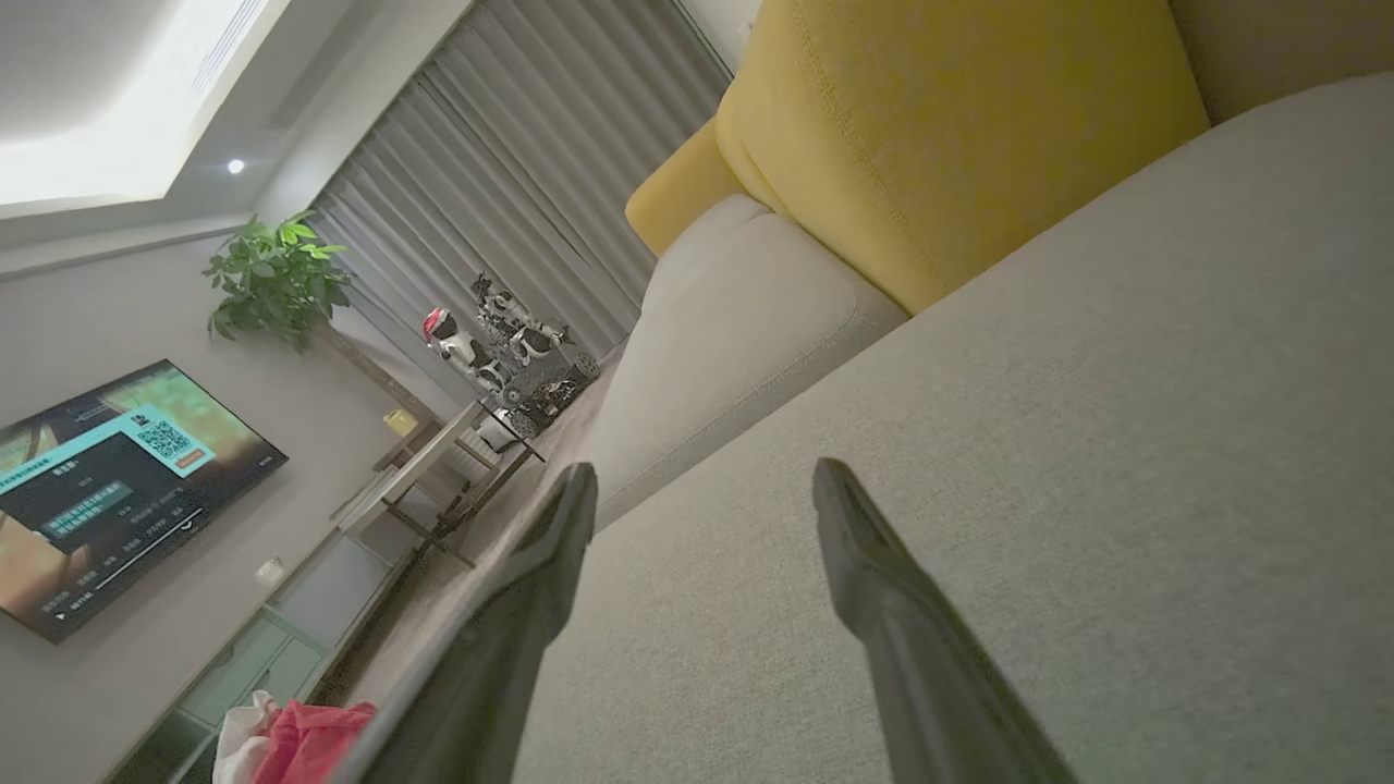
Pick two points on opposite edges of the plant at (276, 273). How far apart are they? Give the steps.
Physical span ≈ 64.8 cm
Opposite edges: (273, 228), (282, 340)
Apparent span = √((282 - 273)² + (340 - 228)²) = 112 px
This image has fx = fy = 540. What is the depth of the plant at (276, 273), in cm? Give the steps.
Depth = focal length × physical span / apparent span = 540 × 64.8 / 112 = 312.4 cm
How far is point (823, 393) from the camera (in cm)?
44.1
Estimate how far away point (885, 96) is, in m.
0.47
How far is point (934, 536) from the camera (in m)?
0.25
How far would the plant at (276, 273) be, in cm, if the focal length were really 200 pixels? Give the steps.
Depth = focal length × physical span / apparent span = 200 × 64.8 / 112 = 115.7 cm
